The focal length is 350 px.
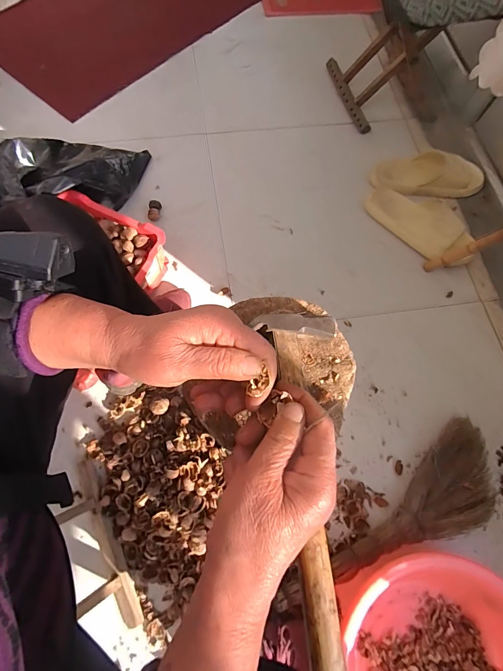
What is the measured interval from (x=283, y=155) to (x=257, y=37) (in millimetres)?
520

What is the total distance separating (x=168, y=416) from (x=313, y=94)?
1031 millimetres

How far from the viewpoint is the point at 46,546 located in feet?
0.967

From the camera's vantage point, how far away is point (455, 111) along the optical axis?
1025 millimetres

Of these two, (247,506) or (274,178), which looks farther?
(274,178)

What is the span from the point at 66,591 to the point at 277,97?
3.978 ft

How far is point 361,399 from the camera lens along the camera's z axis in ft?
2.499

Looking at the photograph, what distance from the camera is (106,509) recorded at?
2.133ft

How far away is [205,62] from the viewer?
1037 millimetres

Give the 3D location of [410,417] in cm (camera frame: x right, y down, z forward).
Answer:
(33.9, 17.2, 77.3)

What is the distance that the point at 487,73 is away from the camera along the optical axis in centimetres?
56.4

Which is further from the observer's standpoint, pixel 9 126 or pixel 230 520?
pixel 9 126

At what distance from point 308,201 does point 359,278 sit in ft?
0.825

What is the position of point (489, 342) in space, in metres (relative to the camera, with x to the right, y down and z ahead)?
(0.540, 0.014, 0.818)

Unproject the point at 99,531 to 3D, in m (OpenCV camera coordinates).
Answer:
(-0.278, 0.355, 0.651)

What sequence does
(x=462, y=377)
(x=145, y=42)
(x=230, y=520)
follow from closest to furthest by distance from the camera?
(x=230, y=520)
(x=462, y=377)
(x=145, y=42)

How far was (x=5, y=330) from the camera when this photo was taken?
0.785ft

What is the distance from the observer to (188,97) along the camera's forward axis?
0.983m

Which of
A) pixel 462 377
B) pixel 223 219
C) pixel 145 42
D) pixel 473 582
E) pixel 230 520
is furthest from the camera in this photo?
pixel 145 42

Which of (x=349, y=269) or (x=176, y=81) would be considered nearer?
(x=349, y=269)

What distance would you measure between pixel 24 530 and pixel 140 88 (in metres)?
1.155

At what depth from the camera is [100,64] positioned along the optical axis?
103.5 centimetres

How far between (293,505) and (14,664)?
179 mm
